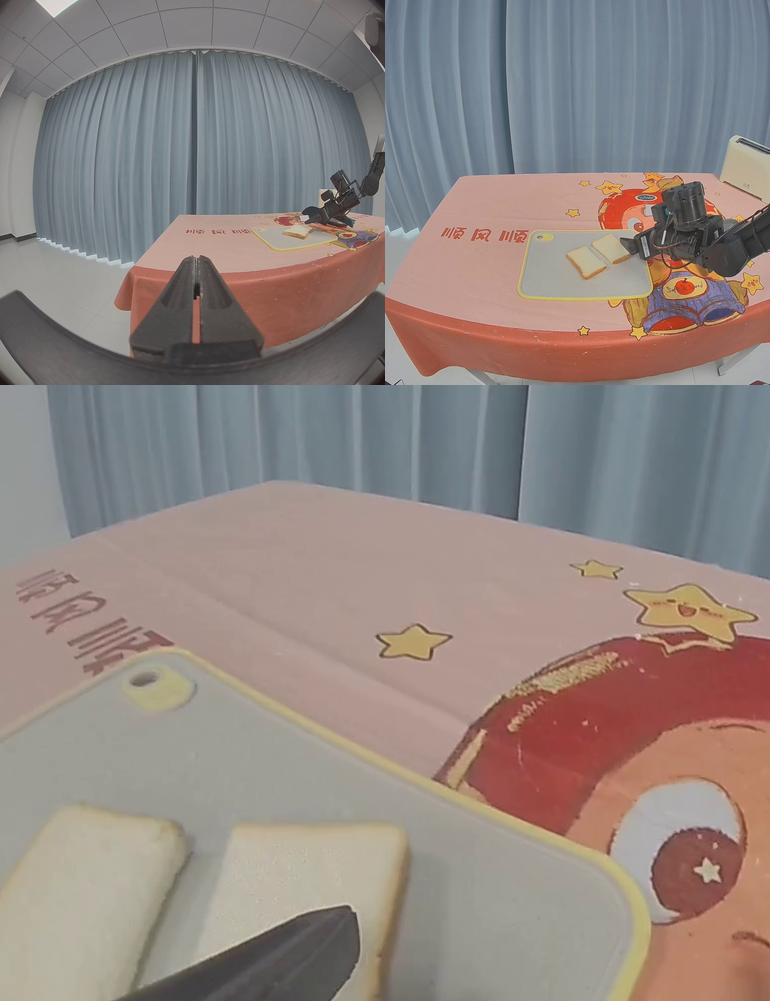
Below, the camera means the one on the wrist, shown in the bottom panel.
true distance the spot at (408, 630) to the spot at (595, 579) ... 13.5 centimetres
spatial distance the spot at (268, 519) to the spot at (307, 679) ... 29.5 centimetres
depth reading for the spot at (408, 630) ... 27.5 centimetres
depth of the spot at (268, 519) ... 48.7 centimetres
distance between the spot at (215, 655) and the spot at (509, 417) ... 83.5 centimetres
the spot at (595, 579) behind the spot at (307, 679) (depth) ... 7.2 centimetres
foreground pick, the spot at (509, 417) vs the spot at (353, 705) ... The spot at (353, 705)
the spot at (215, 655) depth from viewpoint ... 27.2 centimetres
